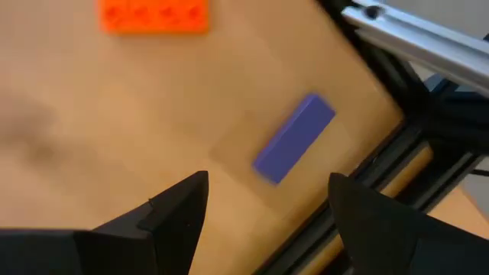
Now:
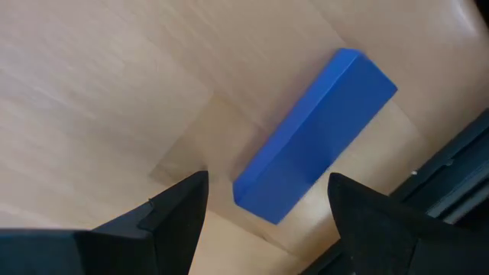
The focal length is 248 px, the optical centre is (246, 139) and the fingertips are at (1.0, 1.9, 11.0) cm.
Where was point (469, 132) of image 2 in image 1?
[383, 144]
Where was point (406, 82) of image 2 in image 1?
[344, 111]
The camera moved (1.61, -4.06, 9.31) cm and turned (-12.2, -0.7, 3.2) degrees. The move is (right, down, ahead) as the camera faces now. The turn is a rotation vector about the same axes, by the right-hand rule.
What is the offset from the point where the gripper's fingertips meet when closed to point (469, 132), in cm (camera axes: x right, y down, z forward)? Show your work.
In image 1: (383, 144)
Lens distortion: small
With the camera's turn undone = (383, 144) rotated by (12.2, 0.7, -3.2) degrees = (389, 82)
Disparity in x = 389 - 469 = -80 px
Pixels from centre = 389 - 246 = 143 px
Depth = (focal length * move right - pixels from centre * move ahead) / disparity = (248 * 1.61 - 143 * 9.31) / (-80) = (399.28 - 1331.33) / (-80) = -932.05 / (-80) = 11.7 cm
Right of the camera ≈ 10.7 cm
Down from the camera ≈ -0.4 cm
Offset = (right, down, depth) - fingertips = (10.7, -0.4, 11.7) - (1.0, 1.9, 11.0) = (9.7, -2.3, 0.7) cm
Would the fingertips close on that exact spot? no
